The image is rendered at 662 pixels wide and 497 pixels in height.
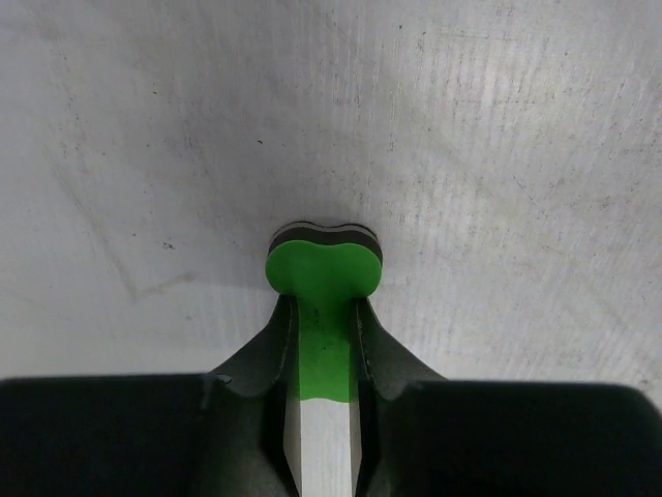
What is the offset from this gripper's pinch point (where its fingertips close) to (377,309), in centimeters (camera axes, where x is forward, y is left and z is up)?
(0.8, -1.9, -0.4)

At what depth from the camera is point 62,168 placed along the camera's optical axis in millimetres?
132

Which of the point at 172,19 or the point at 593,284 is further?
the point at 593,284

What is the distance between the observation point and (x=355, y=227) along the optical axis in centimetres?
13.9

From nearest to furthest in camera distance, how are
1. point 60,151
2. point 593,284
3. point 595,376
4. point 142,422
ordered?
point 142,422, point 60,151, point 593,284, point 595,376

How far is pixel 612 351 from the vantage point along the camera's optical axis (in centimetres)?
16.7

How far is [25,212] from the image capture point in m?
0.140

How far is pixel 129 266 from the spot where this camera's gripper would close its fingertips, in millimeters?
75

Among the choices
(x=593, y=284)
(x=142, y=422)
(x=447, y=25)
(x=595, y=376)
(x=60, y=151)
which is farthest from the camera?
(x=595, y=376)

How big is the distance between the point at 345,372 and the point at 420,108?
94mm

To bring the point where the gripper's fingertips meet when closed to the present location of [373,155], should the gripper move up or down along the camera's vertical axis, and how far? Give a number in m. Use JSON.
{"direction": "up", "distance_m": 0.048}

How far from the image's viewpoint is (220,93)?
11.9 centimetres

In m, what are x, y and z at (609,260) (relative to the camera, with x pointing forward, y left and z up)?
(0.145, -0.100, -0.002)

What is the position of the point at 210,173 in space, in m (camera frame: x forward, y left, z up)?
(0.131, 0.040, 0.026)

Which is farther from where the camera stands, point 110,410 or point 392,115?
point 392,115

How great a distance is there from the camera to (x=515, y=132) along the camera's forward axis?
4.82 inches

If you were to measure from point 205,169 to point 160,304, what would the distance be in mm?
61

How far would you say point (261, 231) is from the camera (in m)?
0.142

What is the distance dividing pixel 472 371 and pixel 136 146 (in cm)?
15.5

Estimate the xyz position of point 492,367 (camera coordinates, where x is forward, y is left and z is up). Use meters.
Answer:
(0.172, -0.068, -0.048)

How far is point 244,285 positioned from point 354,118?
0.239ft

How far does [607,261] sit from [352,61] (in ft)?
0.374

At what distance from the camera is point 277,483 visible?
0.073 meters

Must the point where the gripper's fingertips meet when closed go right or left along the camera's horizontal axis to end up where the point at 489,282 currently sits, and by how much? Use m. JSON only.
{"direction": "right", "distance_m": 0.060}

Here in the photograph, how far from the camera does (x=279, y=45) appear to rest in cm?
11.2

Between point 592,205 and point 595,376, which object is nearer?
point 592,205
